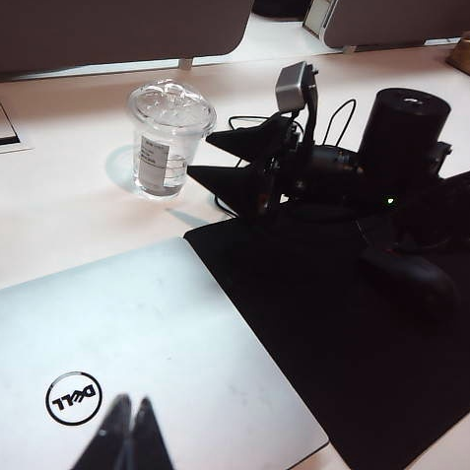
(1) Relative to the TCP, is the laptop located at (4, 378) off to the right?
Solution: no
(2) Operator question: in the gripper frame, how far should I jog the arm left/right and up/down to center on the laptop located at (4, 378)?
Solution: left by 12.1cm; down by 17.6cm
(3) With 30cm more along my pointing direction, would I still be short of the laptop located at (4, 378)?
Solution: no
